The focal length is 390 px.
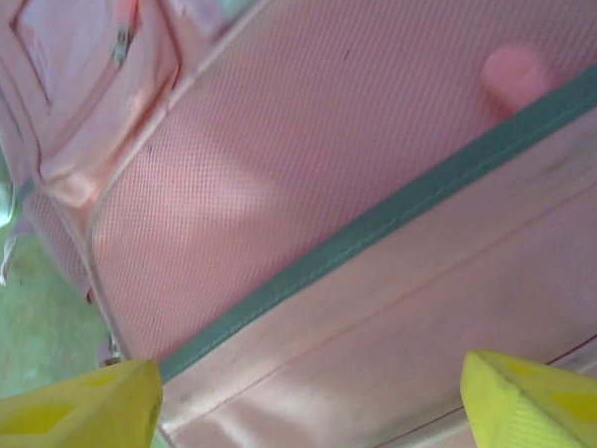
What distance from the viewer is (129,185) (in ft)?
0.59

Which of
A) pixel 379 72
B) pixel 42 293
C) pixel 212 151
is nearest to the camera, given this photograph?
pixel 379 72

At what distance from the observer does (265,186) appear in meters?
0.15

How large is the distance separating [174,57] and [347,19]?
7.8cm

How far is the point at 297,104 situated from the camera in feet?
0.48

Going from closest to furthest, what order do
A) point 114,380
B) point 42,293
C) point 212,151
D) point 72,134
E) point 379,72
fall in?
point 114,380
point 379,72
point 212,151
point 72,134
point 42,293

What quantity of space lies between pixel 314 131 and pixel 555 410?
0.361ft

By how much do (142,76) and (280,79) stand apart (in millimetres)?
73

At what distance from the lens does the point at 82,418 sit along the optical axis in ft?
0.22

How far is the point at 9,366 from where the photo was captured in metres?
0.40

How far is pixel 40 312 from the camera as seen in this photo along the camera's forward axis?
369 millimetres

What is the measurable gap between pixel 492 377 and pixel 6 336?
0.48 meters

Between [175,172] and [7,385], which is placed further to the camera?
[7,385]

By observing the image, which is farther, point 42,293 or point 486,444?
point 42,293

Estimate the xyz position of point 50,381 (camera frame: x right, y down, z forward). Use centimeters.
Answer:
(-23.3, 14.8, 36.6)

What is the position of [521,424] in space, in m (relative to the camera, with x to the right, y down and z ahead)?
(0.040, 0.036, 0.069)

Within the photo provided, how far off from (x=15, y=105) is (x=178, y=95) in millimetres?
124

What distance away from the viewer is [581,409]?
0.07 m

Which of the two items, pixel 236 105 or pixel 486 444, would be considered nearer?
pixel 486 444

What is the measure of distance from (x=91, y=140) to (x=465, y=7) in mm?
173

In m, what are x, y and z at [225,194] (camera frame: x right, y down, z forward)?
(-0.030, -0.012, 0.160)

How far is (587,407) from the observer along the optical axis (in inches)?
2.72

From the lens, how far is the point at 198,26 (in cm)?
16.0
